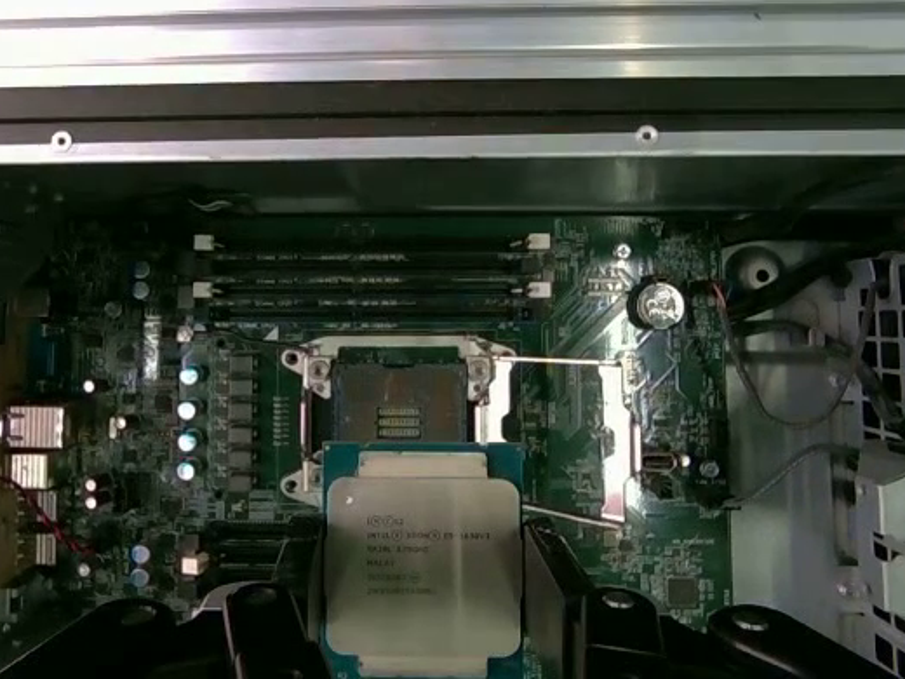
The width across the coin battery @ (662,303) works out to 2.5 cm.
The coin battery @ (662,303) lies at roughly 29.6 cm from the camera.
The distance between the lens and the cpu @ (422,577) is 14.5 cm.
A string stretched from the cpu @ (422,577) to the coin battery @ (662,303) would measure 19.6 cm.
